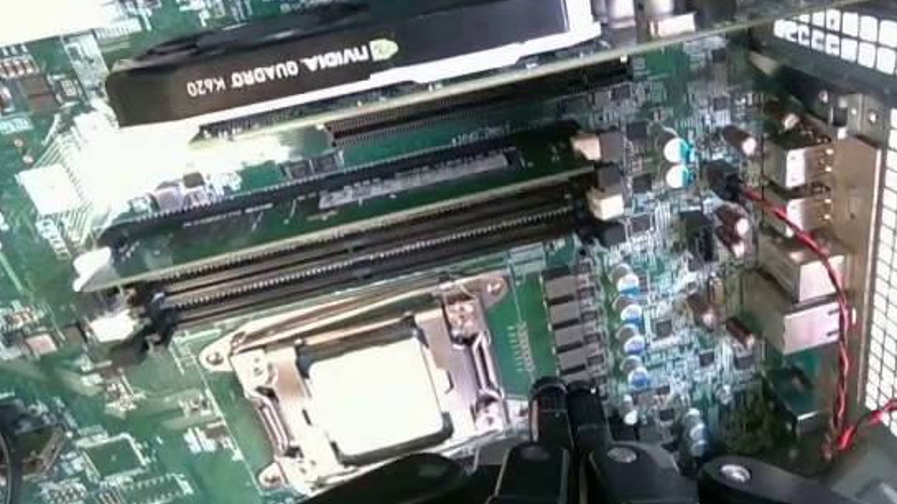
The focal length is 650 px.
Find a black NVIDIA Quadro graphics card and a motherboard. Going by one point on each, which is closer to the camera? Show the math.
Black NVIDIA Quadro graphics card: at (446, 30), depth ~ 11.4 cm
Motherboard: at (348, 167), depth ~ 19.3 cm
Comparison: 11.4 < 19.3
Closer: black NVIDIA Quadro graphics card
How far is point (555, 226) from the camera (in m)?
0.209
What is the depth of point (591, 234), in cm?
20.1
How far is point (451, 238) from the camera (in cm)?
20.8
